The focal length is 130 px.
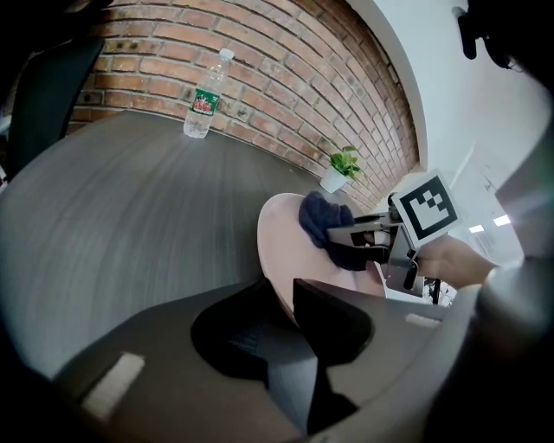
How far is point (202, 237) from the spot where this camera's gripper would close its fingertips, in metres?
0.095

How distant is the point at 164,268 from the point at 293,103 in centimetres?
55.2

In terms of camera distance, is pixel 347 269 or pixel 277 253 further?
pixel 347 269

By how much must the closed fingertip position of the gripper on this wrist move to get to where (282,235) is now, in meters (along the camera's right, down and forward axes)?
(-0.002, -0.032, 0.053)

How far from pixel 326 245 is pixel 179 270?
0.212m

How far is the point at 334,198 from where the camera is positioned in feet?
1.766

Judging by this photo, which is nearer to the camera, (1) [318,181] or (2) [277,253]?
(2) [277,253]

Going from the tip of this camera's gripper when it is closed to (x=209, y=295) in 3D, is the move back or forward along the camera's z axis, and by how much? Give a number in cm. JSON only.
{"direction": "back", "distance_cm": 5.0}

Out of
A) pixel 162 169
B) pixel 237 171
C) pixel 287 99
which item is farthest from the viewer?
pixel 287 99

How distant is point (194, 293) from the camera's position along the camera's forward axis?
8.8 cm

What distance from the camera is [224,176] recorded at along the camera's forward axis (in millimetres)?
224

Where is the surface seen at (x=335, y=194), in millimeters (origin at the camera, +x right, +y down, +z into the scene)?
(285, -121, 611)

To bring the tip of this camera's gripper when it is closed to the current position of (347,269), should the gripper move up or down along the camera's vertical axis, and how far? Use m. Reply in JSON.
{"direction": "down", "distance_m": 0.032}

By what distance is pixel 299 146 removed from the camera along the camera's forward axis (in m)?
0.507

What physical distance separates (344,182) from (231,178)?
470mm

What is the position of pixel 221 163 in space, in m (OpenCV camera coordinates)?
(-0.117, -0.113, 0.247)

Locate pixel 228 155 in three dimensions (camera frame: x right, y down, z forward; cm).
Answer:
(-12.1, -15.7, 29.5)

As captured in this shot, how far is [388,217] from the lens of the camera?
0.152 m

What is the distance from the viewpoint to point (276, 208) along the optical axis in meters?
0.170

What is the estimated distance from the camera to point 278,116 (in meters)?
0.396

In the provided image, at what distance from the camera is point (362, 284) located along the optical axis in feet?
0.588

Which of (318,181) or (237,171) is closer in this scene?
(237,171)

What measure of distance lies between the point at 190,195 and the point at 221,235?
7.2 cm

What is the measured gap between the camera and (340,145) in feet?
1.808

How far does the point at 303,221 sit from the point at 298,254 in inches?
3.21

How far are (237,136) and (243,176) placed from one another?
0.860 feet

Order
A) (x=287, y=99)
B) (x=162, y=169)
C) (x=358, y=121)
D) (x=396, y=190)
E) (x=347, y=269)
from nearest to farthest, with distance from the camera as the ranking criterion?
(x=162, y=169) < (x=347, y=269) < (x=287, y=99) < (x=358, y=121) < (x=396, y=190)
